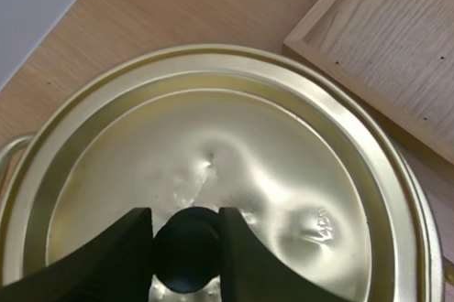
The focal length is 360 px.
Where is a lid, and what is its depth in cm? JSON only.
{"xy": [214, 126], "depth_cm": 14.9}
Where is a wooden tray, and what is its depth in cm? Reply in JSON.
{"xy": [410, 27], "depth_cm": 21.2}
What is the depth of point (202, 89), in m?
0.152
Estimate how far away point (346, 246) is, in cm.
14.1
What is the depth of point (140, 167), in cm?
15.1
